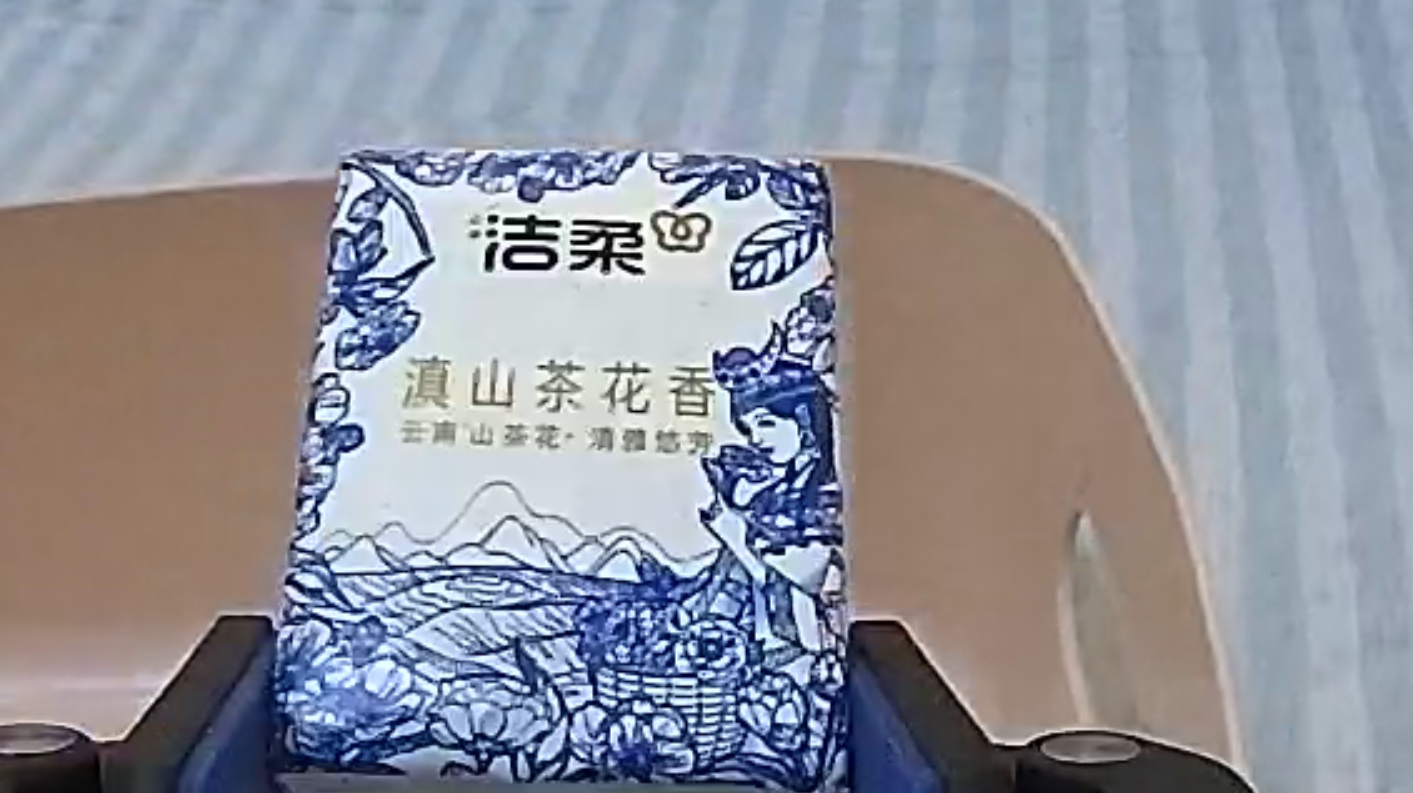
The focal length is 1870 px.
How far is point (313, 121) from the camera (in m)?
0.576
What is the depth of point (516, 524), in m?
0.130
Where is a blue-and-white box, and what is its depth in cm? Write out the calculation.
Location: (568, 464)
Endpoints: (298, 491), (840, 504)
Span in pixels = √((840 − 298)² + (504 − 491)²) = 542 px
Real span ≈ 3.9 cm
Depth = focal length × real span ÷ span in pixels = 1870 × 3.9 ÷ 542 = 13.5 cm
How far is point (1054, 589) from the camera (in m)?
0.310
